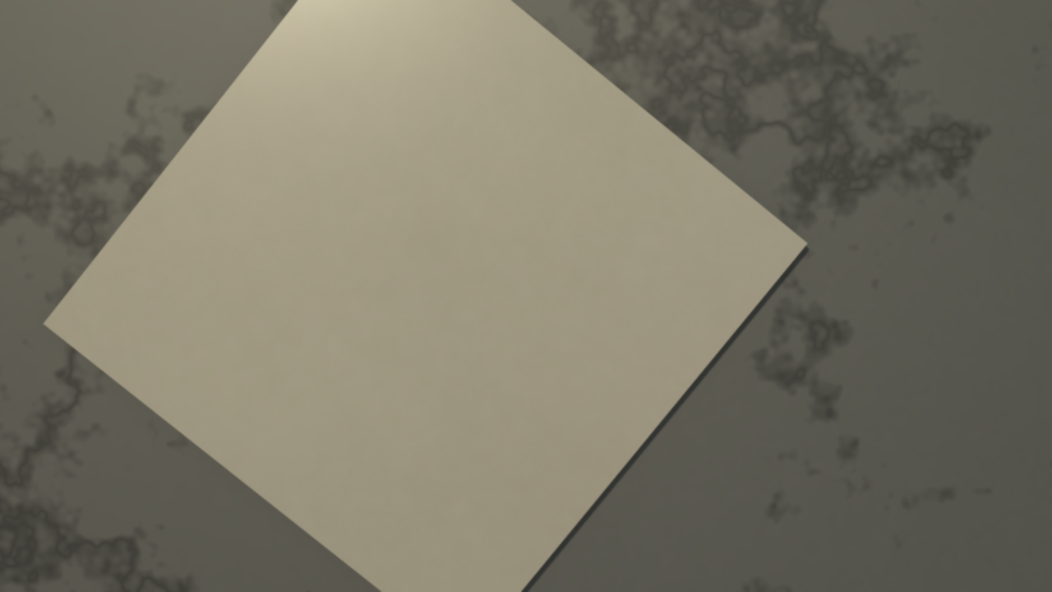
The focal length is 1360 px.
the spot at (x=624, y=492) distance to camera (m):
0.28
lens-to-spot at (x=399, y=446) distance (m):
0.27
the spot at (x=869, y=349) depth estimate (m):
0.28
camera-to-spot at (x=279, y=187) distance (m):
0.27
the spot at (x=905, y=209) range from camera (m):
0.27
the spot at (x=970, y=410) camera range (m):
0.28
